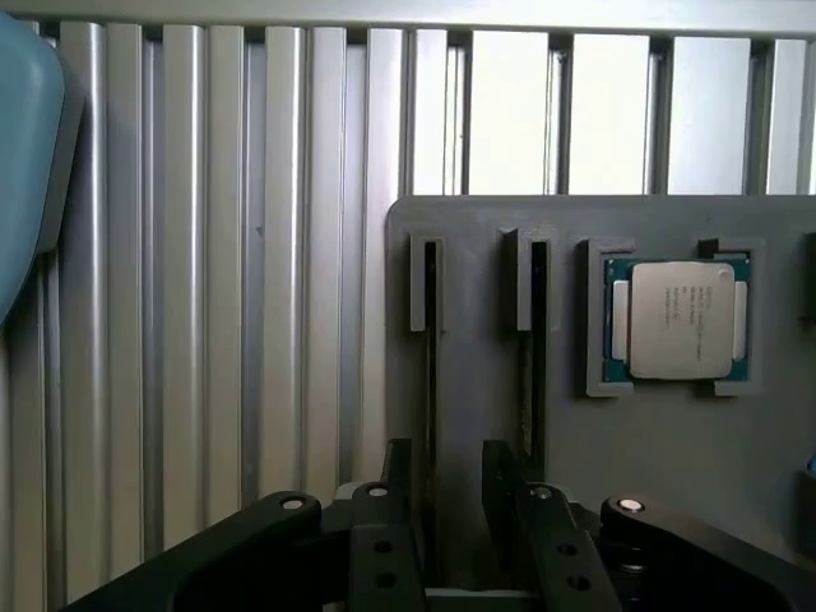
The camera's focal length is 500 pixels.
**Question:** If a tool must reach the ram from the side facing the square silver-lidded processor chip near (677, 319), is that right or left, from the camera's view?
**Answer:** right

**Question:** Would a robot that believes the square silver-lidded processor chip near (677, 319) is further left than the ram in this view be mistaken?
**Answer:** yes

